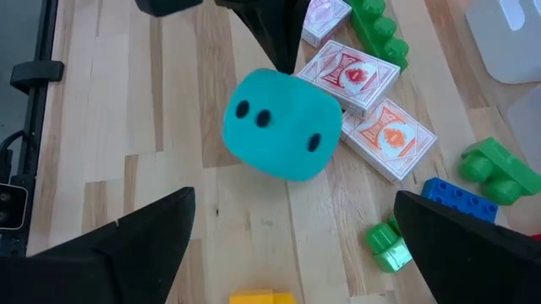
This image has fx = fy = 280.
Approach-axis distance from fingertips to the teal dotted die, please. I need it in inches. Round it.
5

Approach-axis distance from fingertips to the green brick at pixel (491,167), please. I need it in inches. Round it.
6

Approach-axis distance from fingertips to the long plastic brick at pixel (440,191), please. I need it in inches. Round it.
6

Tell me which way, left or right, the TCP should go for the green brick at pixel (491,167).
right

Compared with the jaws, is the long plastic brick at pixel (440,191) on the left or the right?
right

